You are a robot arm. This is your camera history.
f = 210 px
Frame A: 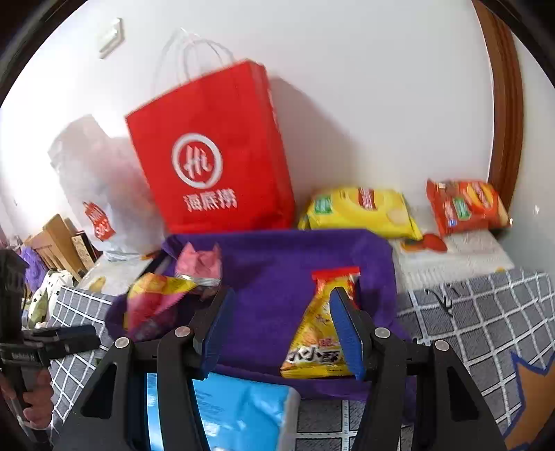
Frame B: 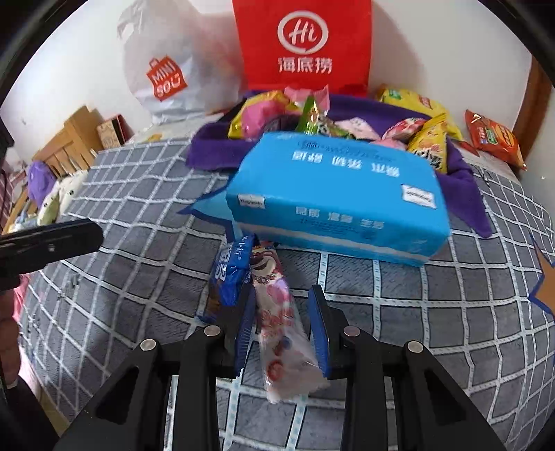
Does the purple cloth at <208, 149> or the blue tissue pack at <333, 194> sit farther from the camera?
purple cloth
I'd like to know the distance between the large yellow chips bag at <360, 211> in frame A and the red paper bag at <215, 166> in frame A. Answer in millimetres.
221
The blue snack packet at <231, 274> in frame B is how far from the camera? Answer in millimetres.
123
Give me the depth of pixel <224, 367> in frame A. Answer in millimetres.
149
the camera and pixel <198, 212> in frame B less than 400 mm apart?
yes
